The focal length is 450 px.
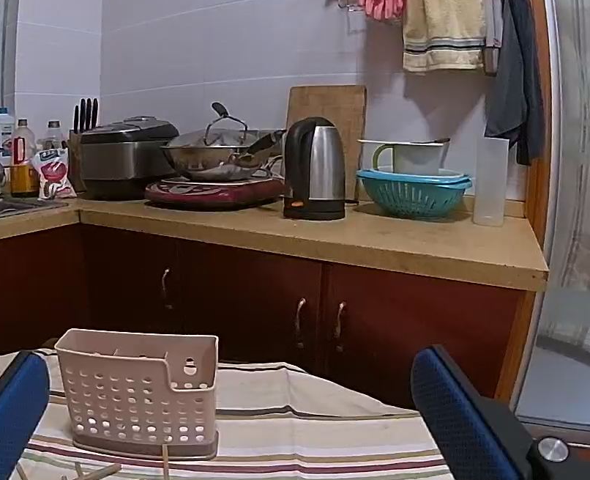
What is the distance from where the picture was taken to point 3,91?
1.447 metres

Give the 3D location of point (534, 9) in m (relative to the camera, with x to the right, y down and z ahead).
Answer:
(0.705, -0.630, 1.019)

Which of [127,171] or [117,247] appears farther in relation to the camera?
[127,171]

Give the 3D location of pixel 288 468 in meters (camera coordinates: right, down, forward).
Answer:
(0.000, 0.272, 0.487)

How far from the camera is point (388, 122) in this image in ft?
4.320

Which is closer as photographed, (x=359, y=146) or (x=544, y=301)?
(x=359, y=146)

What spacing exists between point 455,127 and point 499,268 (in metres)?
0.656

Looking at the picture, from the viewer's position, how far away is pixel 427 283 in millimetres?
776

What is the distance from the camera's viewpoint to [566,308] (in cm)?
138.8

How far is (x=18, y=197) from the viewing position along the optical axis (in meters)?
1.312

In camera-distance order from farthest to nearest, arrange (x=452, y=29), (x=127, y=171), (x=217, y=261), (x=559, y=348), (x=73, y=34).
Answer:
1. (x=73, y=34)
2. (x=559, y=348)
3. (x=127, y=171)
4. (x=452, y=29)
5. (x=217, y=261)

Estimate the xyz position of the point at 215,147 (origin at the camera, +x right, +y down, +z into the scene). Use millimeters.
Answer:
(-204, -241, 1142)

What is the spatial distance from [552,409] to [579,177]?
2.872 feet

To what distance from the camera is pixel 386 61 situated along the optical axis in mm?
1279

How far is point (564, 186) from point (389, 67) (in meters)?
0.717

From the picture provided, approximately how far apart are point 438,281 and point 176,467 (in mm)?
526

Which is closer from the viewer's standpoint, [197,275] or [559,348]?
[197,275]

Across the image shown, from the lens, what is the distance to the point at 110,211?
1.117 m

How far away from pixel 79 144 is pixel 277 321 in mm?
855

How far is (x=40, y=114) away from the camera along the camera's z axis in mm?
1540

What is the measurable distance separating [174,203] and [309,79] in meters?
0.623

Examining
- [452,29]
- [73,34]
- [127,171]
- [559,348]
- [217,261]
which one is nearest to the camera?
[217,261]

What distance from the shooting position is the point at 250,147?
3.577 ft
